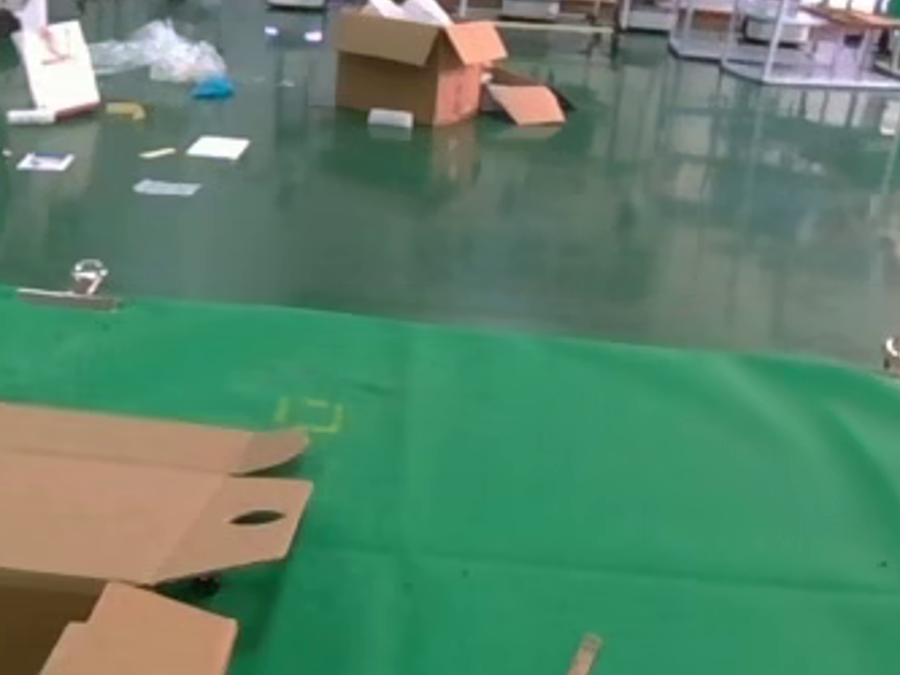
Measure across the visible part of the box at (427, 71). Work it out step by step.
True size: about 57.2 cm
Edge pixels: (338, 63), (481, 76)
Size in the image = sqrt((481 - 338)^2 + (76 - 63)^2) = 144 px
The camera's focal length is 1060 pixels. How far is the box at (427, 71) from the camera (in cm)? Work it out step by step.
Distance = focal length * true size / size in the image = 1060 * 57.2 / 144 = 421.1 cm
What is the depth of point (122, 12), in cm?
541.2
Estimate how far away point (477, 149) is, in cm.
395.5
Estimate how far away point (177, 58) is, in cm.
462.5
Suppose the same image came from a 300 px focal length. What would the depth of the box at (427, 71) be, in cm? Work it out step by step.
Distance = focal length * true size / size in the image = 300 * 57.2 / 144 = 119.2 cm
